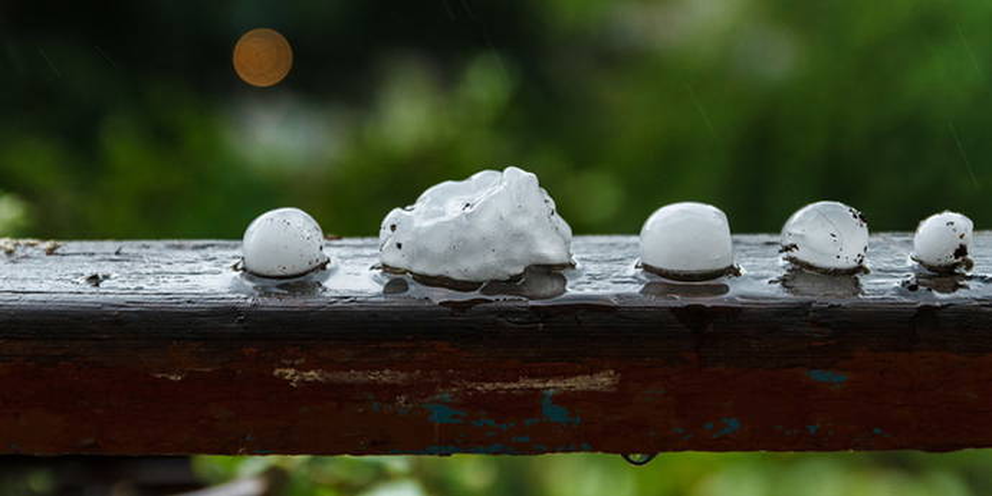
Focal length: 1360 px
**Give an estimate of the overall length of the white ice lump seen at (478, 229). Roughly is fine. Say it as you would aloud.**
two inches

